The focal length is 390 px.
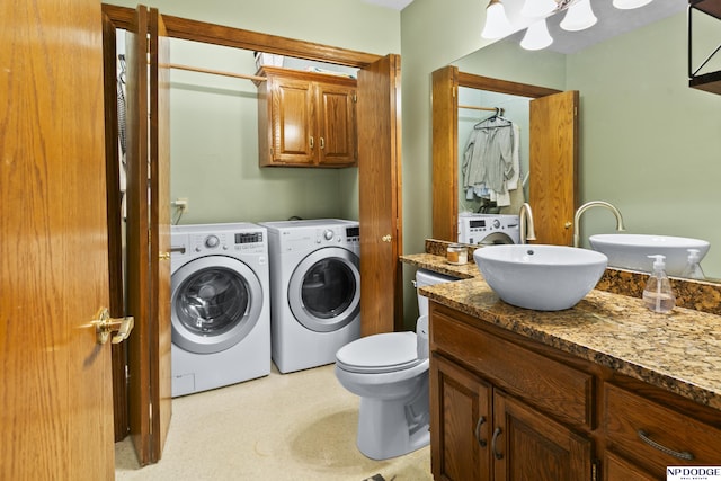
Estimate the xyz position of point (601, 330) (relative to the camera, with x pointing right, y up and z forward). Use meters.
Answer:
(0.62, -0.23, 1.02)

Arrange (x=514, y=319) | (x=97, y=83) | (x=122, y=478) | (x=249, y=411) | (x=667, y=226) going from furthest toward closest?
(x=249, y=411) → (x=122, y=478) → (x=667, y=226) → (x=514, y=319) → (x=97, y=83)

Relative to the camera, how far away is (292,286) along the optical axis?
2.64m

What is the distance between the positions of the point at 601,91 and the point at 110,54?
2130mm

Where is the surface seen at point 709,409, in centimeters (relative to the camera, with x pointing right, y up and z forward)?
(64, -31, 72)

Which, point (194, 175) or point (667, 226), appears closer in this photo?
point (667, 226)

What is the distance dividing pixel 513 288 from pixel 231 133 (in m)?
2.77

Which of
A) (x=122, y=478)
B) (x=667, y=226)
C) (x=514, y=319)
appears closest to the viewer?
(x=514, y=319)

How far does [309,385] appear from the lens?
2533 mm

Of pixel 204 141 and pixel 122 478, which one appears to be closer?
pixel 122 478

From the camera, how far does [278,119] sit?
3008 mm

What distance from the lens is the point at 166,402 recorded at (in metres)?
2.00

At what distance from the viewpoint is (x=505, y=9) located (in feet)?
6.03

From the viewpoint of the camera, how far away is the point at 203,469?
5.77ft

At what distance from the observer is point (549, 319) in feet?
3.62

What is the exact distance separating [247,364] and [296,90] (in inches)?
80.6

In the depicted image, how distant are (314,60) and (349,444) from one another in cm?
214

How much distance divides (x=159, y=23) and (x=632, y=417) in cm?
214

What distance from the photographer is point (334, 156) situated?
3.23 m

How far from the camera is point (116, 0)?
1.84 m

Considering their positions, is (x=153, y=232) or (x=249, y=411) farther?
(x=249, y=411)

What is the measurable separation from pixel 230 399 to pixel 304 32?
222 cm

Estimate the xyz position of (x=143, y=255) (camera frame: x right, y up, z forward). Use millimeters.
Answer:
(-931, -63, 1686)
